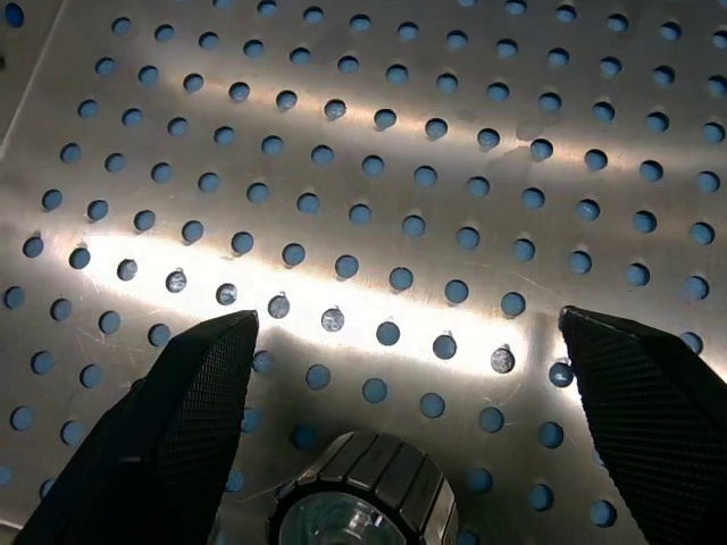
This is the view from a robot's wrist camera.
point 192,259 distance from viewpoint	12.9 centimetres.
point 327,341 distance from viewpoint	12.2 centimetres.
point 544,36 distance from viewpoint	14.2 centimetres.
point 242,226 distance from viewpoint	13.1 centimetres.
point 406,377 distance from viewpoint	11.8 centimetres.
